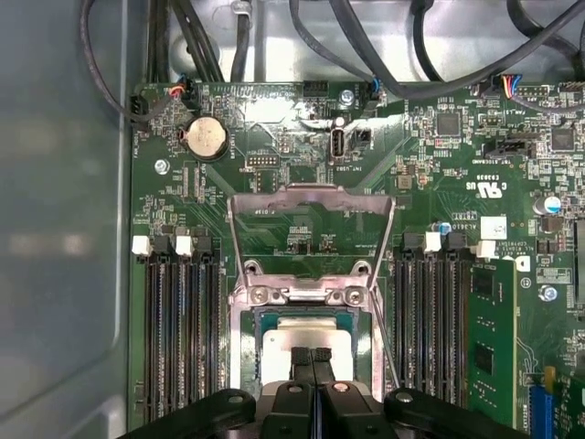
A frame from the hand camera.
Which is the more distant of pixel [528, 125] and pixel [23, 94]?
Pixel [528, 125]

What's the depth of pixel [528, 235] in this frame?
18.1cm

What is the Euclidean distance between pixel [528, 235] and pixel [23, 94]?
22.1cm

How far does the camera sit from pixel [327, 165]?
18.4cm

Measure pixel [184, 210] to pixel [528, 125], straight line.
18.1cm

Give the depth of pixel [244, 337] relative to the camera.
17.9cm

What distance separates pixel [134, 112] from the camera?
17.8cm

